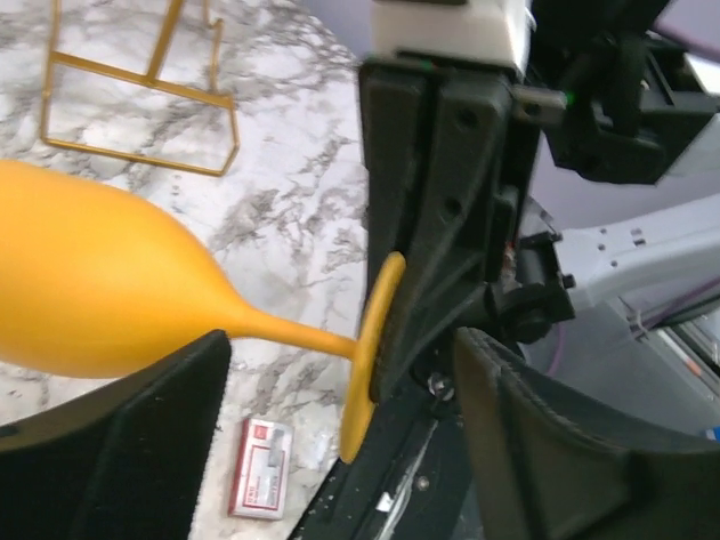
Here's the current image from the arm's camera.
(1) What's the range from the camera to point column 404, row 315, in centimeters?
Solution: I'd say 19.2 centimeters.
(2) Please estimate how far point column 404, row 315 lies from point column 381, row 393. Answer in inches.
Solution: Close to 1.3 inches.
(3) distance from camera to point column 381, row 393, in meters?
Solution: About 0.195 meters.
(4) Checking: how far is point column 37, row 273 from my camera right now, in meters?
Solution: 0.165 meters from the camera.
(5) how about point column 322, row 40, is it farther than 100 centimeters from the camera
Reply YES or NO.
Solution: NO
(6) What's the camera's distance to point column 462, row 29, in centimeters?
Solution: Close to 17.3 centimeters.
